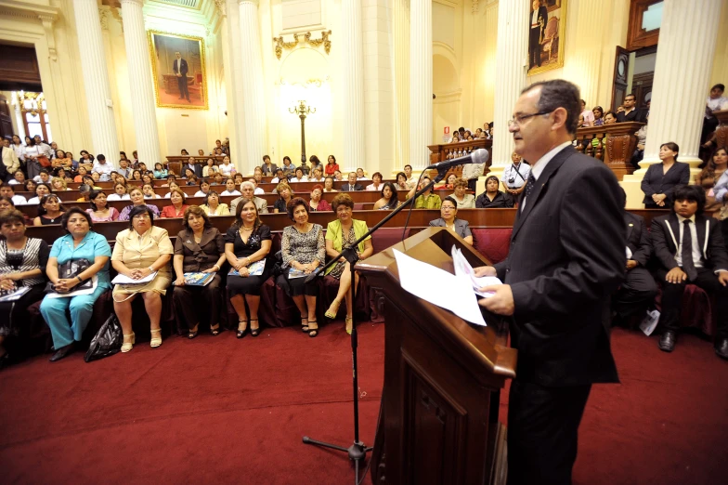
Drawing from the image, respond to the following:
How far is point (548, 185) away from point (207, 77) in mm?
16952

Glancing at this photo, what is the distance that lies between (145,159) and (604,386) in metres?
11.5

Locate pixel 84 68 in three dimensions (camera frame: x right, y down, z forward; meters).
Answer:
(-7.27, -4.53, 9.47)

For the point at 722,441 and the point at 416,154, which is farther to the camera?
the point at 416,154

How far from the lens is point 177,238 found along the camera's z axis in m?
3.53

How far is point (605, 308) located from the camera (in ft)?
3.40

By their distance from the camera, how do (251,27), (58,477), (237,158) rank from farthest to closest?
(237,158), (251,27), (58,477)

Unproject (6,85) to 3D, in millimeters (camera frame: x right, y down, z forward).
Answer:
(-11335, -4984, 11516)

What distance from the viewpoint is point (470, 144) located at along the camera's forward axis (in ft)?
26.1

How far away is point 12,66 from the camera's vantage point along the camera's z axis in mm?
11219

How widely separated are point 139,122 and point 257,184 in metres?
4.87

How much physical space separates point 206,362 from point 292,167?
311 inches

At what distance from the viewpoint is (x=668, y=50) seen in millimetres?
4344

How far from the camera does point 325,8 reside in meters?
9.74

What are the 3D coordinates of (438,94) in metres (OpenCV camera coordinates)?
(2.58, -5.11, 12.55)

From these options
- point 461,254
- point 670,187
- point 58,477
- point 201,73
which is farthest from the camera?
point 201,73

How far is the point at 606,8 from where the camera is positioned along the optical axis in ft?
27.6

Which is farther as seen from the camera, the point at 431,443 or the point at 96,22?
the point at 96,22

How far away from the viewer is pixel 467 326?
32.5 inches

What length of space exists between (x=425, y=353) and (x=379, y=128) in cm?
919

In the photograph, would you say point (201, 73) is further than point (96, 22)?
Yes

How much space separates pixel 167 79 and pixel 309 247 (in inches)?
558

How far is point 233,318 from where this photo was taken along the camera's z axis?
11.3ft
